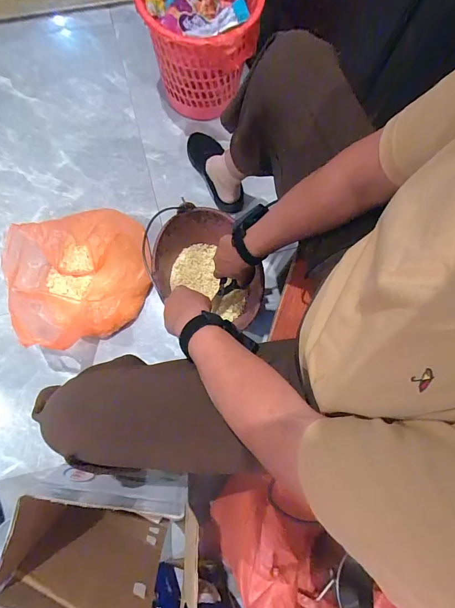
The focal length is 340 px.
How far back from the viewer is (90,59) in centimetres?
103.5

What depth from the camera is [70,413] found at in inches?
13.01

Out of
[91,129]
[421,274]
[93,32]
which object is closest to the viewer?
[421,274]

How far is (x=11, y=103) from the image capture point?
95.9 centimetres

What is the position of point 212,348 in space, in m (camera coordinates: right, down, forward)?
(-0.018, 0.052, 0.378)

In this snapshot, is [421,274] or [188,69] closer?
[421,274]

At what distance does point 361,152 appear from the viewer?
0.392 meters

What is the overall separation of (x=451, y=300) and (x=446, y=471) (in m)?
0.097

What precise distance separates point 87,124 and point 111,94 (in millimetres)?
111

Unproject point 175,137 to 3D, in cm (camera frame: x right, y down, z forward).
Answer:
(-14.5, -45.8, 96.6)

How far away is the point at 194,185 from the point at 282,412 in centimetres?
75.9

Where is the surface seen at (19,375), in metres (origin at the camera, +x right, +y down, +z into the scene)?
(-0.500, 0.174, 0.794)

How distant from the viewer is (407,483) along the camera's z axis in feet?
0.557

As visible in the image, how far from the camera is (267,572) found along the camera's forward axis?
45.7 centimetres

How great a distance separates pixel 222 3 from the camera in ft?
2.647

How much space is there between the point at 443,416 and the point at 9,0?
1.416m

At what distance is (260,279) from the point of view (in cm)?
68.3

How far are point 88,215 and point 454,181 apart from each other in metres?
0.705

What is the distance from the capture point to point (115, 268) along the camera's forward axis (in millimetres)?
737

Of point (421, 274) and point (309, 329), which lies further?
point (309, 329)

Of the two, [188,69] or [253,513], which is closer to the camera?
[253,513]

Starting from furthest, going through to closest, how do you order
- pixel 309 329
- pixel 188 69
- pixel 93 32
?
1. pixel 93 32
2. pixel 188 69
3. pixel 309 329

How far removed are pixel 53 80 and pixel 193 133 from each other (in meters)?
0.461
